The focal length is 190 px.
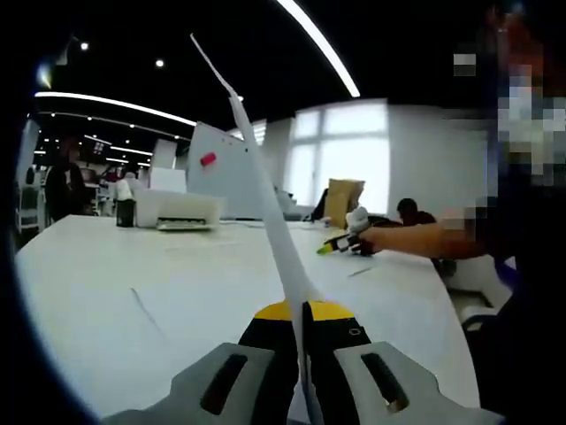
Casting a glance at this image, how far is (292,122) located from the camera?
314.5 cm

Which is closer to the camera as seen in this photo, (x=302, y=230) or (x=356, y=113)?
(x=302, y=230)

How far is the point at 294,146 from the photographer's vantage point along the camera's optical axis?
10.164ft

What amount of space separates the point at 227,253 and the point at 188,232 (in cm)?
29.2

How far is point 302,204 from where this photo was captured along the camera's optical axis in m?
2.938

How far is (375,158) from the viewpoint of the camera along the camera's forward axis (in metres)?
2.356

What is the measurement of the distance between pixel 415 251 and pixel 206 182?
45.49 inches

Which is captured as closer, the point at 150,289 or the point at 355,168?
the point at 150,289

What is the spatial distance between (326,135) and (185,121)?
10.148 feet

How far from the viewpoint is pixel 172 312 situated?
15.4 centimetres

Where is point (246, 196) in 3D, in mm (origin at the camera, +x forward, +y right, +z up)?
(1403, -407, 133)

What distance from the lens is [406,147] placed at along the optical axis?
83.24 inches

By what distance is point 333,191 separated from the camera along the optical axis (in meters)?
1.712

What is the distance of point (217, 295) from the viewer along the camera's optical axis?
0.225 metres

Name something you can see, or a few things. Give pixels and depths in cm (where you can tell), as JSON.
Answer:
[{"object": "cardboard box", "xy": [343, 199], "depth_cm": 165.4}, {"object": "white printer", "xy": [181, 210], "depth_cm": 67.4}, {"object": "seated person", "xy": [411, 210]}, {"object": "white table", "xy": [132, 292]}, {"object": "whiteboard", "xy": [217, 168], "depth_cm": 114.5}]

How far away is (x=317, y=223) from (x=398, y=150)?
1.578 m

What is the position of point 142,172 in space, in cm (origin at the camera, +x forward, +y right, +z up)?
(438.9, -509.8, 134.1)

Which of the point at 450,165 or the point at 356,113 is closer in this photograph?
the point at 450,165
